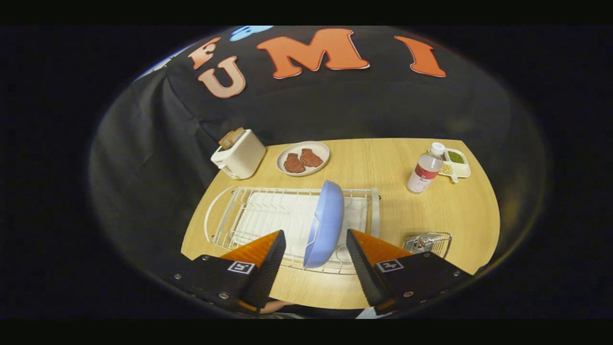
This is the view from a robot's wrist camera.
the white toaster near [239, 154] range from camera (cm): 47.8
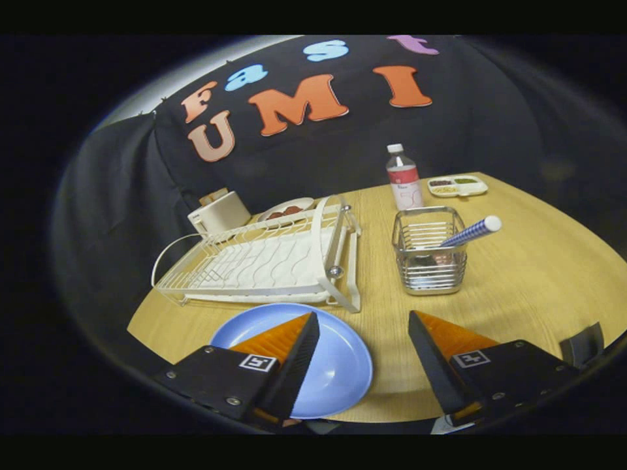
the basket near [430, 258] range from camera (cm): 18.2
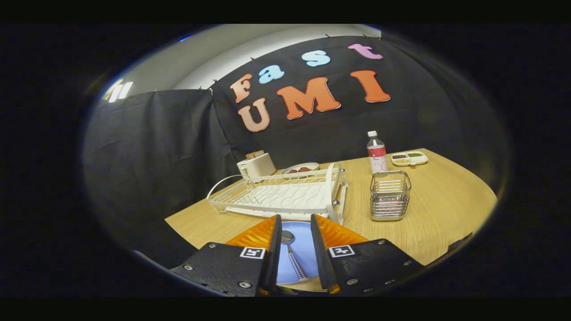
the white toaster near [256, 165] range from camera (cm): 70.9
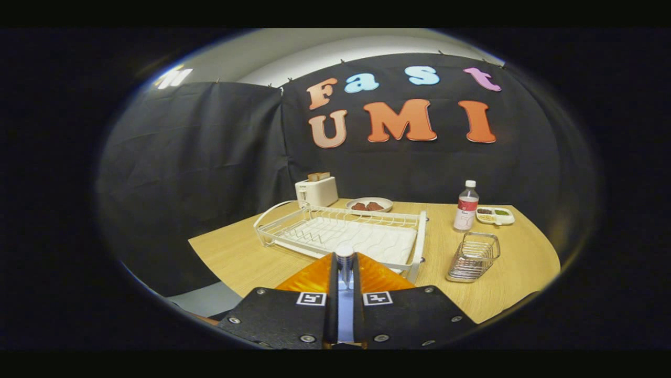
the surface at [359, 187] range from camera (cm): 94.0
